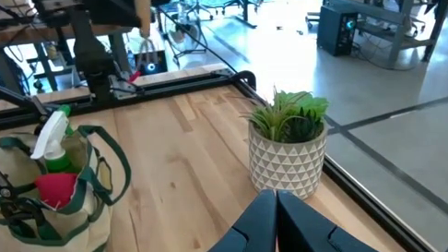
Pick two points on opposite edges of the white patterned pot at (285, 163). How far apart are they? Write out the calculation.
True size ≈ 12.0 cm
Edges: (250, 161), (323, 161)
Size in the image = 323 - 250 = 73 px
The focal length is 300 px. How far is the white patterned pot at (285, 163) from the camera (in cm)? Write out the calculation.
Distance from the camera = focal length * true size / size in the image = 300 * 12.0 / 73 = 49.3 cm
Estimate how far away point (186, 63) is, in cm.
330.2
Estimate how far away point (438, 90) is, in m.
2.822
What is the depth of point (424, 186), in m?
1.798
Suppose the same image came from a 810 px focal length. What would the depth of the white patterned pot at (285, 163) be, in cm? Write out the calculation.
Distance from the camera = focal length * true size / size in the image = 810 * 12.0 / 73 = 133.2 cm
